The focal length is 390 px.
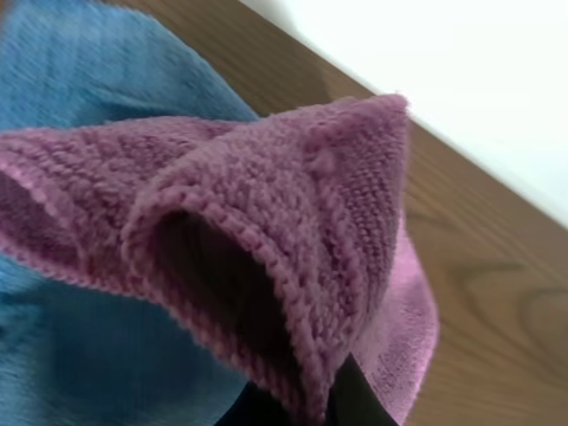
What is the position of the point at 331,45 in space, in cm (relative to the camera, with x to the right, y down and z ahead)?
(3.3, -11.6, 26.4)

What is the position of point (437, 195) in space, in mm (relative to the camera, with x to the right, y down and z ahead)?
(124, -14, 305)

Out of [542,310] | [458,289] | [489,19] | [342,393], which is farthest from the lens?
[542,310]

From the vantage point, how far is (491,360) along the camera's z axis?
1.037 ft

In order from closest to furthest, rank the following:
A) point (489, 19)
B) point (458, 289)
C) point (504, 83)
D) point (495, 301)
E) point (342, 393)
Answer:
point (342, 393), point (489, 19), point (504, 83), point (458, 289), point (495, 301)

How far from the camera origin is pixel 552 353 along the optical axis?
14.18 inches

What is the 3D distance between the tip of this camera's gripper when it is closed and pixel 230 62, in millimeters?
187

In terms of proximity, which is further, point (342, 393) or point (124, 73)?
point (124, 73)

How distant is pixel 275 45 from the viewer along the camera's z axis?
0.247m

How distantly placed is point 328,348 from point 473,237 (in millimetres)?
297

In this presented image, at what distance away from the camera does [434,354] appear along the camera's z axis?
0.934 feet

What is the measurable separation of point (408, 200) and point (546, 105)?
0.123 meters

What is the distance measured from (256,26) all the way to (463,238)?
230mm

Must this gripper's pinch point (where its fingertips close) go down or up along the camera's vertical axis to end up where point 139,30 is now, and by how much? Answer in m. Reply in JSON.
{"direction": "up", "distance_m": 0.103}

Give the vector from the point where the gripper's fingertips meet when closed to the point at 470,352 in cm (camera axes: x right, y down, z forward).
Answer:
(14.8, 8.0, 20.9)

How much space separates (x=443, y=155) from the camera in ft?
1.032

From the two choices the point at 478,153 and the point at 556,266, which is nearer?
the point at 478,153

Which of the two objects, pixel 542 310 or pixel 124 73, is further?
pixel 542 310

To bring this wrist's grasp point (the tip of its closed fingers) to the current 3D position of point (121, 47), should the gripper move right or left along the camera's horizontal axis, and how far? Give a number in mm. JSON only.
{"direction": "left", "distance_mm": 63}

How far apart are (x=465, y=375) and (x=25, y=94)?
33.1 centimetres

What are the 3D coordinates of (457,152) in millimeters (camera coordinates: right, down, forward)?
(151, -53, 325)

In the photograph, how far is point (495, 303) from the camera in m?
0.326

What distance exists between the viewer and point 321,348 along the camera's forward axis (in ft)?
0.222

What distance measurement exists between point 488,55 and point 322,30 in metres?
0.111

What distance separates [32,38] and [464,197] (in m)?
0.309

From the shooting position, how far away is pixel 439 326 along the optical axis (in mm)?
290

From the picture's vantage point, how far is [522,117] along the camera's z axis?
28.9cm
